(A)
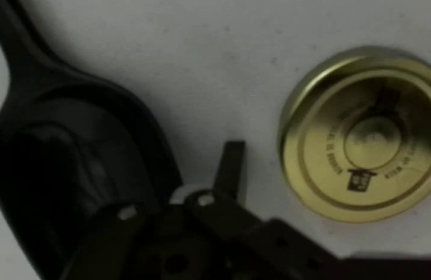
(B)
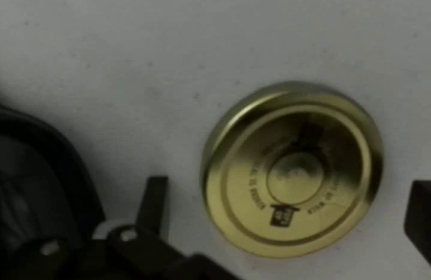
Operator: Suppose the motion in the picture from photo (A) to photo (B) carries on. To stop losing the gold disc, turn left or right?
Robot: left
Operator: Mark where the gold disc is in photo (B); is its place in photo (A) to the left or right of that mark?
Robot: right
